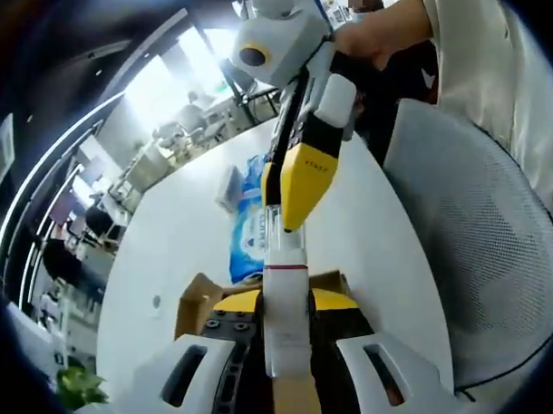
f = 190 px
Along the viewing direction, how far away is the spot at pixel (145, 111) in metres? Digits only.

3.705

Compare the spot at pixel (166, 331) with the spot at pixel (169, 232): which one is closer to the camera?

spot at pixel (166, 331)

Tell me the distance between the camera and the spot at pixel (238, 121). Report lengths in metres. Digits only.

2.511

how far away is the spot at pixel (202, 179) from the spot at pixel (247, 144)
Report lengths in metres. Digits only.

0.214

How far into the scene is the spot at pixel (194, 171), counting from the camera in metres? Digits only.

0.776

Can you tell how far the spot at pixel (247, 144) is from the camera in metres? Digits only.

0.693

what is distance of the spot at pixel (202, 179) to the camera
Report lengths in metres. Digits only.

0.682

